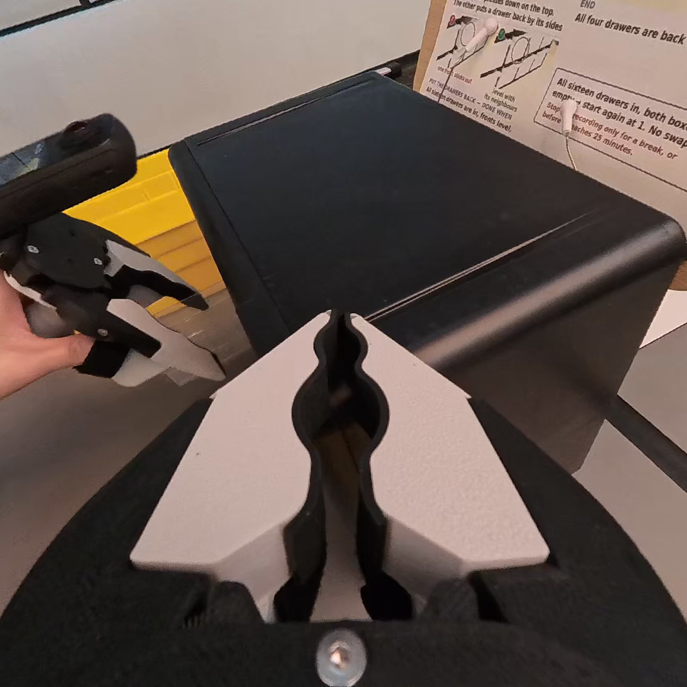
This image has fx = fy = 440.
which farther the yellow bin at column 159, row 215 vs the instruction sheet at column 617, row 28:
the yellow bin
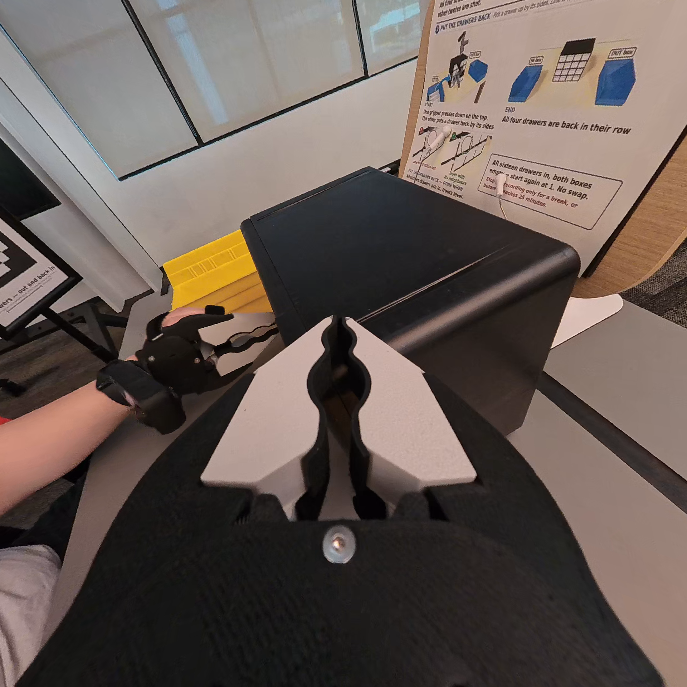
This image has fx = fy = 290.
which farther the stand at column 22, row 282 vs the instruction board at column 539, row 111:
the stand
